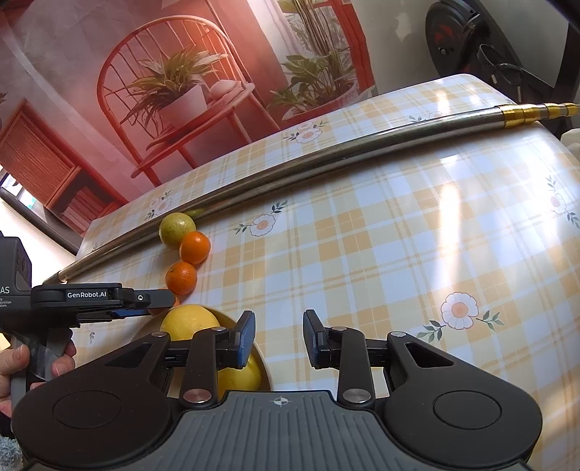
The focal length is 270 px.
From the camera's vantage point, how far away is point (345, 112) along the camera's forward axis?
36.5cm

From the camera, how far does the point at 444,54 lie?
0.721 metres

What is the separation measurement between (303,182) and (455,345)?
0.774 feet

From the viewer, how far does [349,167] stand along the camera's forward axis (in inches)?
11.43

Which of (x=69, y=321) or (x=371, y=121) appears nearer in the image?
(x=69, y=321)

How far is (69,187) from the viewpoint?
0.605 meters

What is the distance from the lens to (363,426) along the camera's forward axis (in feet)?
0.152

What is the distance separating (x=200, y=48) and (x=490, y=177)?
738mm

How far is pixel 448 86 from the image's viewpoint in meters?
0.309

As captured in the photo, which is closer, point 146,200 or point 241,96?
point 146,200

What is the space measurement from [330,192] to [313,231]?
0.173 feet

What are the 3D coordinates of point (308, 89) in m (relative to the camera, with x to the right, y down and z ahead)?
(0.106, -0.560, 0.802)

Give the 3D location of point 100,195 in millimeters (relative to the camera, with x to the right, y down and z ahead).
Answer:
(-531, -174, 675)

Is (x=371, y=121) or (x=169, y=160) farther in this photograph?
(x=169, y=160)

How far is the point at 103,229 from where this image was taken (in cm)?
51.7

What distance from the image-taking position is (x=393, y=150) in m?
0.263
